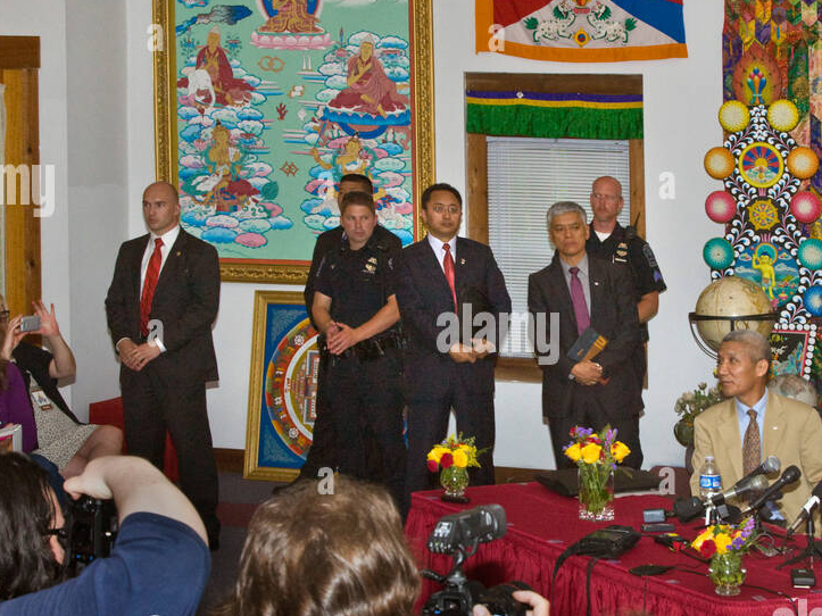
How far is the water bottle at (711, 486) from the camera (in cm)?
355.9
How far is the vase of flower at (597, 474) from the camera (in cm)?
414.8
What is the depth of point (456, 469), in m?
4.504
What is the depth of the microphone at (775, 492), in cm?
337.7
